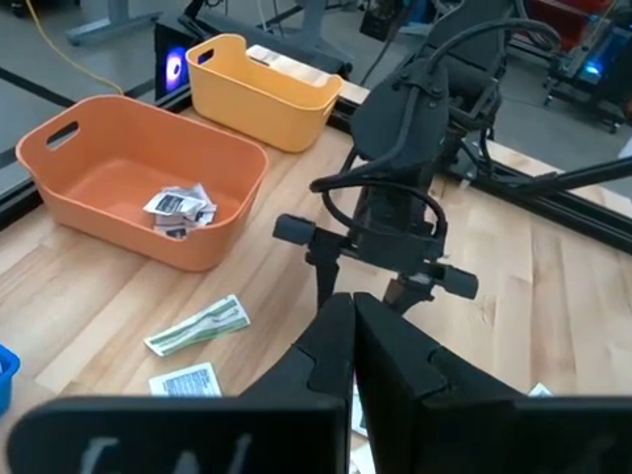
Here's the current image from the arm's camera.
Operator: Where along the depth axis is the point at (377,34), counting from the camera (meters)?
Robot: 1.829 meters.
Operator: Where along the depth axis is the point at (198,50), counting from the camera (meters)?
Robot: 0.588 meters.
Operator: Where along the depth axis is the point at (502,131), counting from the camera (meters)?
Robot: 2.927 meters.
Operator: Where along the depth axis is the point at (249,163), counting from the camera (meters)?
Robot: 0.459 meters.
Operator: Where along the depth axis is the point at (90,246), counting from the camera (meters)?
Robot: 0.405 meters.
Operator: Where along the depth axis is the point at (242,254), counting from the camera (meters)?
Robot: 0.444 meters.
